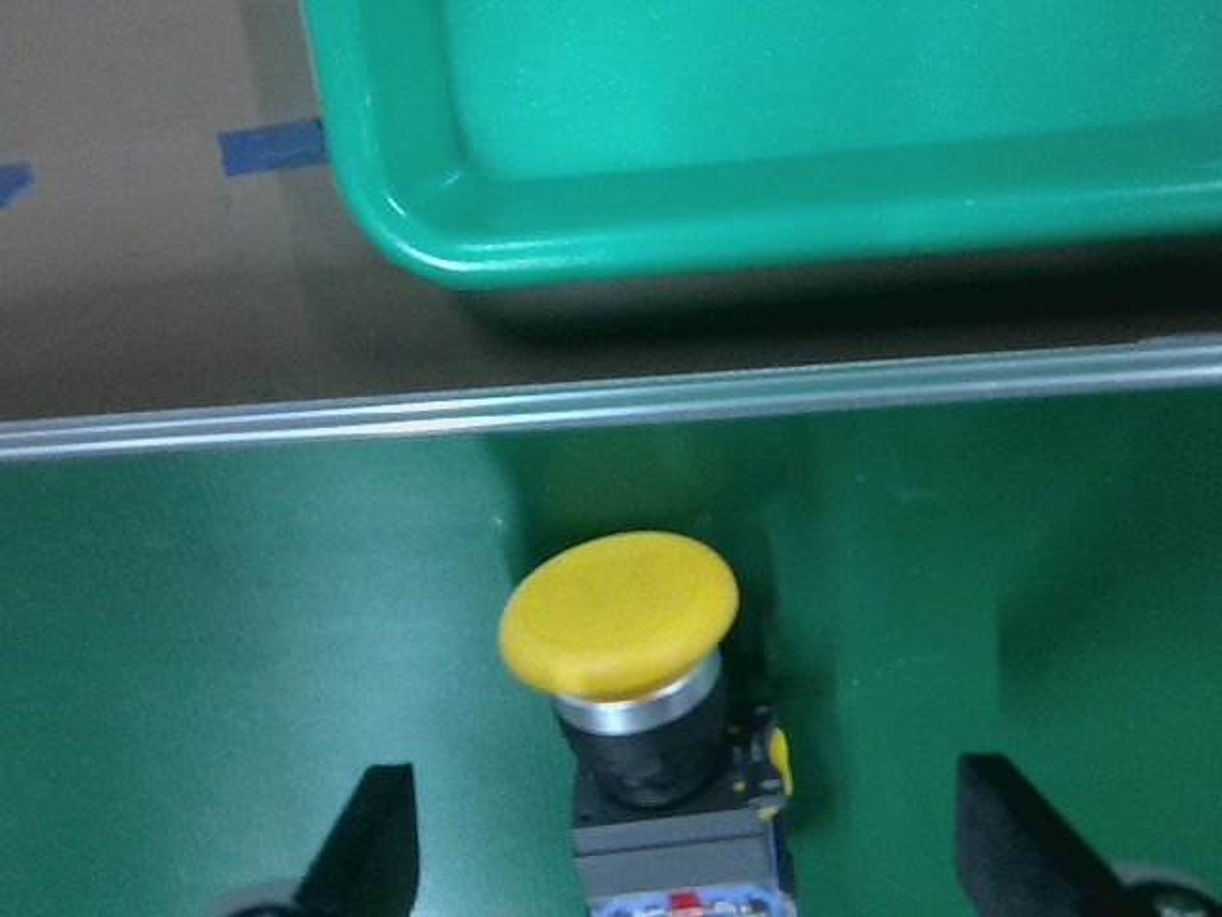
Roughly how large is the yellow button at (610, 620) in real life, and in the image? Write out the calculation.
Real size ≈ 4.1 cm
Edges: (513, 669), (724, 563)
Apparent size = √((724 - 513)² + (669 - 563)²) = 236 px
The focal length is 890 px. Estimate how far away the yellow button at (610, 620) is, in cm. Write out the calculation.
Depth = focal length · real size / apparent size = 890 · 4.1 / 236 = 15.5 cm
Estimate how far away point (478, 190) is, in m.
0.200
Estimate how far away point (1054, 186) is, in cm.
17.4
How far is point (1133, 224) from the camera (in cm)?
17.2
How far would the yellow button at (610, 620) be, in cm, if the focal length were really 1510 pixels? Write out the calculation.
Depth = focal length · real size / apparent size = 1510 · 4.1 / 236 = 26.2 cm
